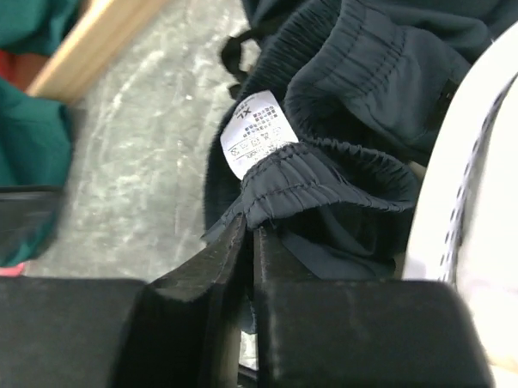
(1) How far should the end effector advance along its axis to be level with the point at pixel <360, 79>?
Solution: 60 millimetres
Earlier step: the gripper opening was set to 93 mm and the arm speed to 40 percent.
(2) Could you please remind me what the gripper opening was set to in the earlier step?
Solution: 93 mm
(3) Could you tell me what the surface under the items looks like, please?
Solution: Mottled grey
(4) Is the point at pixel <360, 79> leftwards compared to the claw?
Solution: no
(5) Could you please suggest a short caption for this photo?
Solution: Gripper over a dark garment
(6) tcp to the white label at pixel <255, 132> along the approach axis, how far
Solution: 51 millimetres
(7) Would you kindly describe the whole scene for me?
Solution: A black gripper reaches in from the bottom of the view towards a crumpled dark fabric item with a printed white label. A large white object with a rounded edge is on the right, and green fabric and a light wooden piece are on the left. The surface underneath is a mottled grey.
